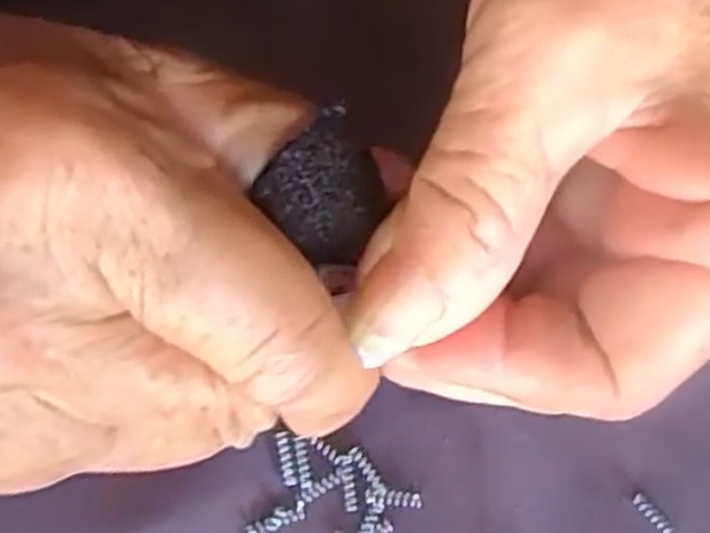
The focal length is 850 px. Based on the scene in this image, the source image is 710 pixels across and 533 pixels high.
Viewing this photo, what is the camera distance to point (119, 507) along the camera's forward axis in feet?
0.58

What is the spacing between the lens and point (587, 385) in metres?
0.13

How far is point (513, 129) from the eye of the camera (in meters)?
0.12

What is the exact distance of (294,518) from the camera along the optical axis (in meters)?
0.17

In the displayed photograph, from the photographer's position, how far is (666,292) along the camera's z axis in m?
0.13

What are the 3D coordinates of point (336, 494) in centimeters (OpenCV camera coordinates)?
(-0.3, 4.7, 17.5)

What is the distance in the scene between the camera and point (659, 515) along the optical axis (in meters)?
0.16

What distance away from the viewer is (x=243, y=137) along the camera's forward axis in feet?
0.47

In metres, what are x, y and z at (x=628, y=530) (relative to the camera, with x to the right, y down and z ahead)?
(0.056, 0.054, 0.164)

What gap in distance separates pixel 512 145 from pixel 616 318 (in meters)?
0.03

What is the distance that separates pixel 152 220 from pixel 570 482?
0.10 metres

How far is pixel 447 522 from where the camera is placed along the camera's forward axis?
0.557 ft

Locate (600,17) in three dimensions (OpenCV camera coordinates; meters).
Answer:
(0.034, -0.034, 0.118)

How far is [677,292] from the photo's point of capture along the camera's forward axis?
125mm
